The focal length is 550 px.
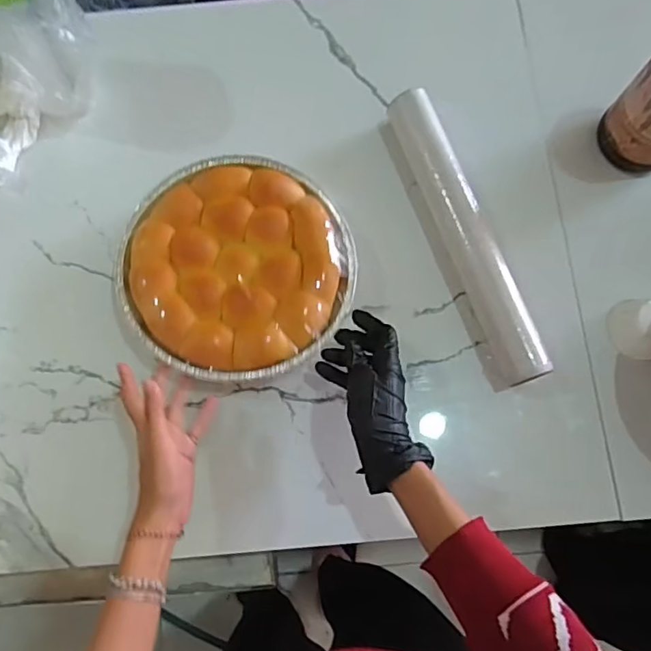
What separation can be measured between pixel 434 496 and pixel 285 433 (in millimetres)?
169

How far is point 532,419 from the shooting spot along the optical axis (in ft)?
1.778

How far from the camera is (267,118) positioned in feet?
2.024

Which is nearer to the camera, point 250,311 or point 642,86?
point 250,311

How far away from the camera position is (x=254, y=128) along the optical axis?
0.616 metres

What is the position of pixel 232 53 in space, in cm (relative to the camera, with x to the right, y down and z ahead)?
(-10.3, -28.7, 61.8)

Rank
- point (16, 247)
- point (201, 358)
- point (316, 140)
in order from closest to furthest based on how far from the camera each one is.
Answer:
point (201, 358), point (16, 247), point (316, 140)

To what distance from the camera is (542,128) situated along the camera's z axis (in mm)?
624

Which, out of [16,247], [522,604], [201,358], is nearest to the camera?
[522,604]

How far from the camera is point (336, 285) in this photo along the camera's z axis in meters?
0.521

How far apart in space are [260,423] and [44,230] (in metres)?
0.302

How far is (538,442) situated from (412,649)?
0.658m

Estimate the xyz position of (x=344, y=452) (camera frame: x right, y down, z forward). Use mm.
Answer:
(16, 122, 513)

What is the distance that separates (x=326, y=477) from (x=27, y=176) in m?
0.438

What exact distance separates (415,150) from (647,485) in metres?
0.387

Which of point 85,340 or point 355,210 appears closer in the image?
point 85,340

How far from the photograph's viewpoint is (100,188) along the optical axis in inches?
22.68

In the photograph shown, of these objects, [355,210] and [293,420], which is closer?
[293,420]

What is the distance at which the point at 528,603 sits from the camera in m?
0.354

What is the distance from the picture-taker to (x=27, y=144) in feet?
1.888

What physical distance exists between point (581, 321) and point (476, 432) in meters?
0.156

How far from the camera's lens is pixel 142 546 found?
1.238 ft

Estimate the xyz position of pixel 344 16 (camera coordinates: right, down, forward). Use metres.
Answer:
(0.017, -0.335, 0.652)
